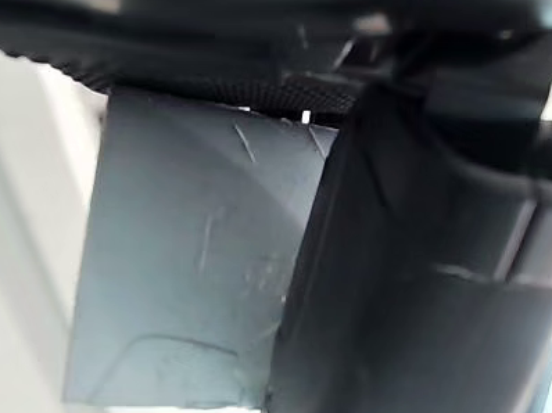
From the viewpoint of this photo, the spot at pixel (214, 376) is 0.084 metres away.
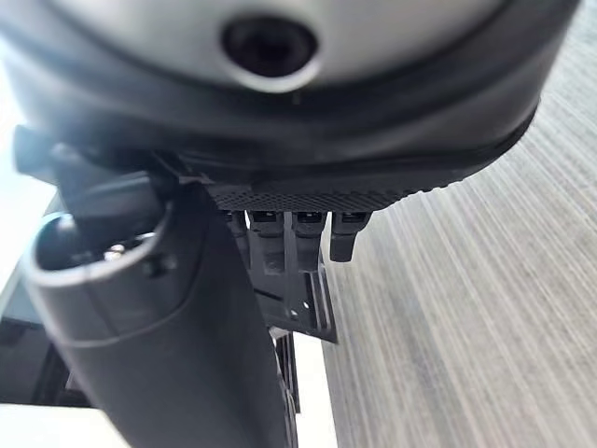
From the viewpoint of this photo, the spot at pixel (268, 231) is 0.145 metres away.
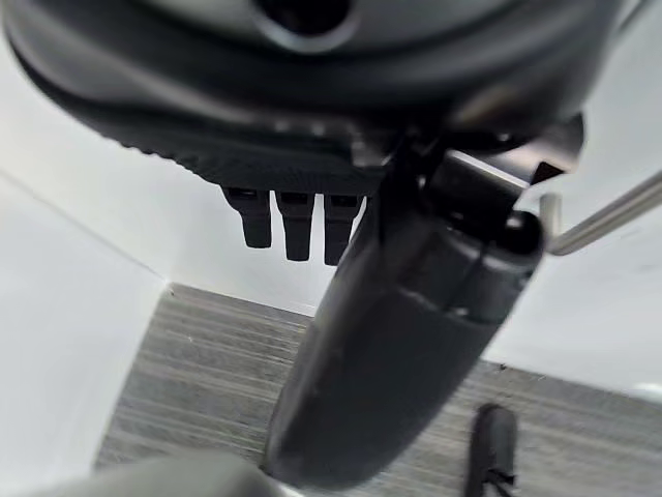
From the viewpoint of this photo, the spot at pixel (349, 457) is 0.069 metres away.
